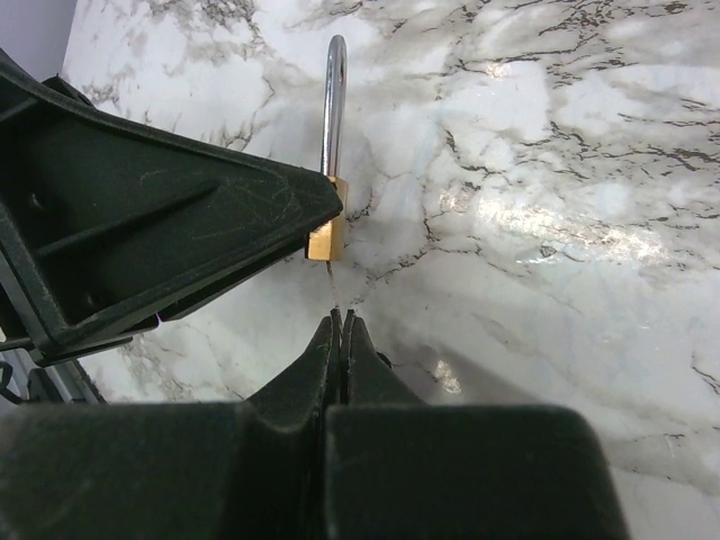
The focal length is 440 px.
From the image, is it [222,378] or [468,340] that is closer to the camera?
[468,340]

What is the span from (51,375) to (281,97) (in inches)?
14.13

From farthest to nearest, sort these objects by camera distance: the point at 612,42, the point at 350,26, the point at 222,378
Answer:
1. the point at 222,378
2. the point at 350,26
3. the point at 612,42

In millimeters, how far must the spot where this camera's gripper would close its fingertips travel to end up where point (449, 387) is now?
46

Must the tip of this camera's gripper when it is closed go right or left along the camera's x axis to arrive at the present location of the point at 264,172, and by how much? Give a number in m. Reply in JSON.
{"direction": "left", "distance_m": 0.022}

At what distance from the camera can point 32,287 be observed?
107mm

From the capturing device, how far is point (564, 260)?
141mm

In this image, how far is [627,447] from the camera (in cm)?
12.5

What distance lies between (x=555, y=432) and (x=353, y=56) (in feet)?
0.69

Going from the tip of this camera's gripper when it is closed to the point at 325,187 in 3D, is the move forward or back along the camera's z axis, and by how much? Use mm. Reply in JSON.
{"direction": "back", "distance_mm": 19}

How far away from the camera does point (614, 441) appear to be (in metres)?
0.13

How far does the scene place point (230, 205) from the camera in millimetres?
127

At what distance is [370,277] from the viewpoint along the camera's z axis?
189mm

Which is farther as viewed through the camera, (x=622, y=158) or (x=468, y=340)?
(x=468, y=340)

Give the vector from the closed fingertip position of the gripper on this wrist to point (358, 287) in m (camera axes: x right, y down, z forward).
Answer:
(0.004, -0.013, 0.044)

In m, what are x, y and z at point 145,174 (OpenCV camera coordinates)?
(-0.062, -0.028, 0.124)

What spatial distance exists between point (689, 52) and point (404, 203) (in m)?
0.10

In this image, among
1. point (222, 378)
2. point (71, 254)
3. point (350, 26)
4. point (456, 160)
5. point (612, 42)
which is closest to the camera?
point (71, 254)

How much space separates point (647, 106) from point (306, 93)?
0.509ft

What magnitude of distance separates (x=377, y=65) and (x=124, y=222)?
5.25 inches

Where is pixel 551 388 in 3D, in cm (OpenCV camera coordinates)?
(6.0, 3.7, 13.9)

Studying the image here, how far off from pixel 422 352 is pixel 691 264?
90mm

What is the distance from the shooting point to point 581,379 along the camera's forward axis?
13.4 centimetres

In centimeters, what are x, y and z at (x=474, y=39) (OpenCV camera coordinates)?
(4.3, -8.9, 16.9)

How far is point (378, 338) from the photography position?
0.18m

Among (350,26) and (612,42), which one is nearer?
(612,42)

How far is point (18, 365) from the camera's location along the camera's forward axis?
43.2 cm
